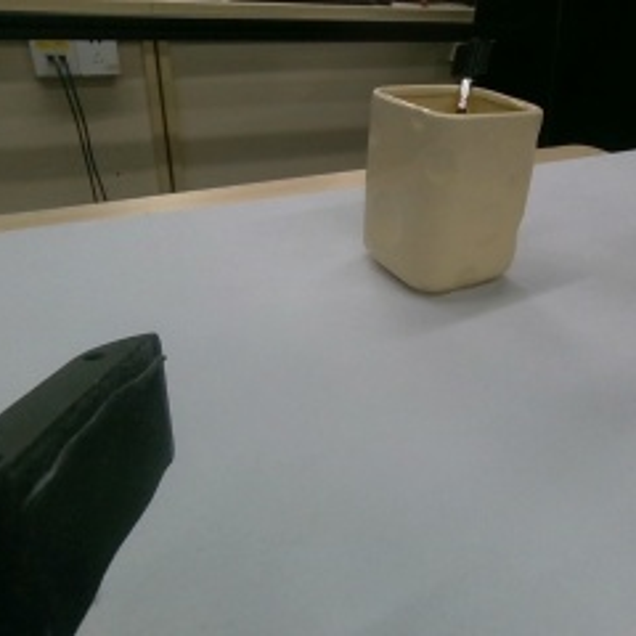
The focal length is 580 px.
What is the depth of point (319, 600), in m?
0.182
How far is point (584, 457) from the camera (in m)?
0.245
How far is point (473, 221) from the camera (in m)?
0.332
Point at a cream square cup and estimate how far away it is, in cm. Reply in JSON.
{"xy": [449, 178], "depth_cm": 30.9}
